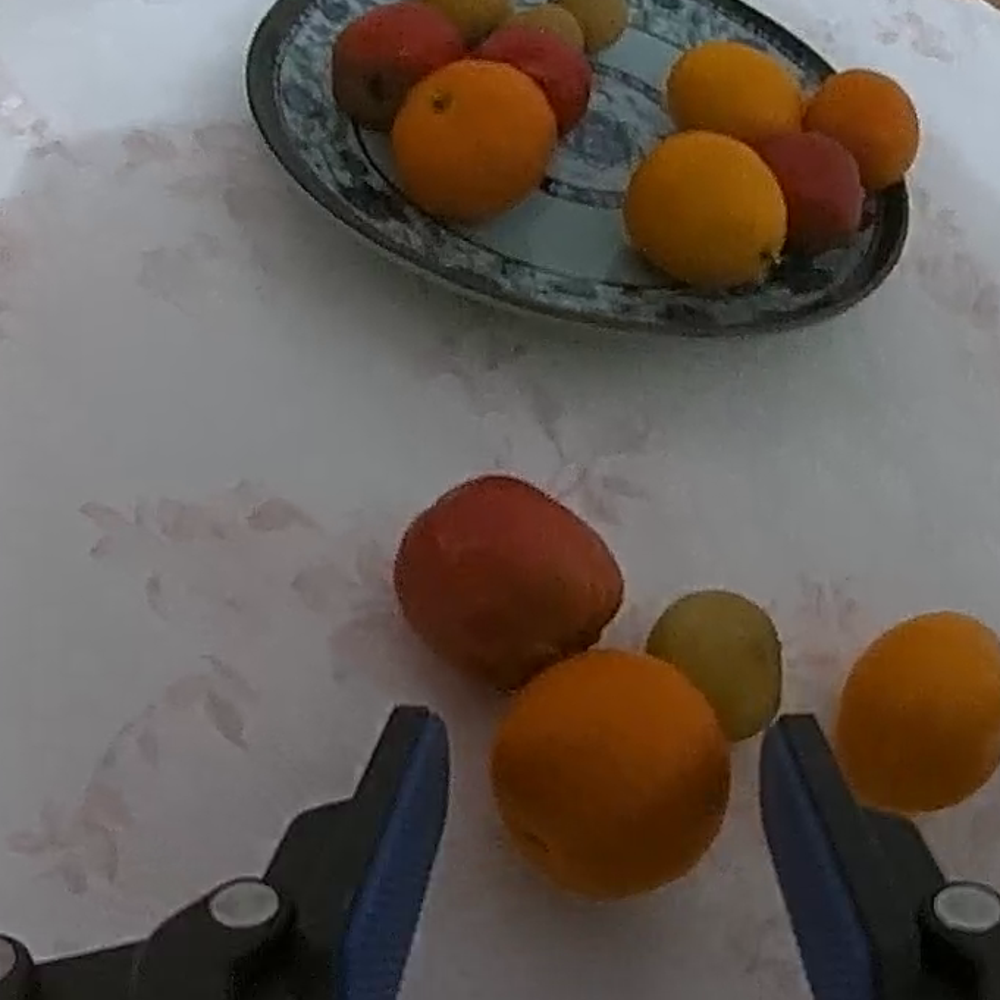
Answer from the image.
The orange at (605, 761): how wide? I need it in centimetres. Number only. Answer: 3.3
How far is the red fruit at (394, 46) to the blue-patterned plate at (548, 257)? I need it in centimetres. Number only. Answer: 6.1
